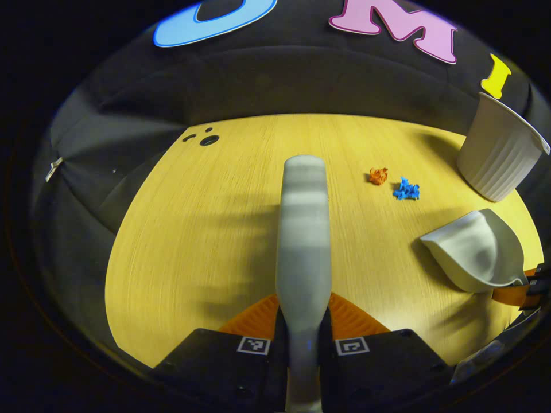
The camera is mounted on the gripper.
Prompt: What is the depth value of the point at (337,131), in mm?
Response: About 394 mm from the camera.

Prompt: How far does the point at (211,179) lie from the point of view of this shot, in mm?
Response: Somewhere near 331 mm.

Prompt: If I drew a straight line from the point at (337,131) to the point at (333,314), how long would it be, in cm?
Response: The distance is about 43.0 cm.

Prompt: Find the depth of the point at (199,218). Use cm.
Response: The point at (199,218) sits about 27.7 cm away.

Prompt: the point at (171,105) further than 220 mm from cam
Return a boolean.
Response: True

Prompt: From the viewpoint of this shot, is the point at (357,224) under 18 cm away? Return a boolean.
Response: False

